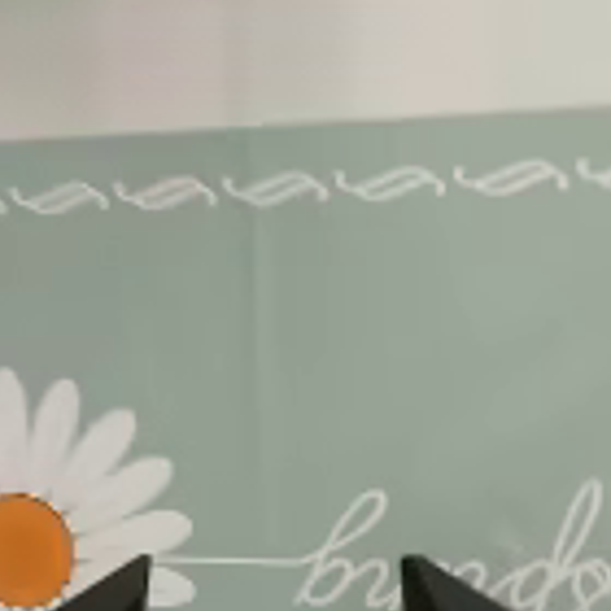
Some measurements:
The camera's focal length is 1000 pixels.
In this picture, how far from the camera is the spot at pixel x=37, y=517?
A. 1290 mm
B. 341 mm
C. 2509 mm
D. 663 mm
B

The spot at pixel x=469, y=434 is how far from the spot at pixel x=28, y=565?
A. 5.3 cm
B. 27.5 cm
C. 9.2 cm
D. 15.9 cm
D

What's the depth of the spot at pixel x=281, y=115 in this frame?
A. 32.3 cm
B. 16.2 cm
A

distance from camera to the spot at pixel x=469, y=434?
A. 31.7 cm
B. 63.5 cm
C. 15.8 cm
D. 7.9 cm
A

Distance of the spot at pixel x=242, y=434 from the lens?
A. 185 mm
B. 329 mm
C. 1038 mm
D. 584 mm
B

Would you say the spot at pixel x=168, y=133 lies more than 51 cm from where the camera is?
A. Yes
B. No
B

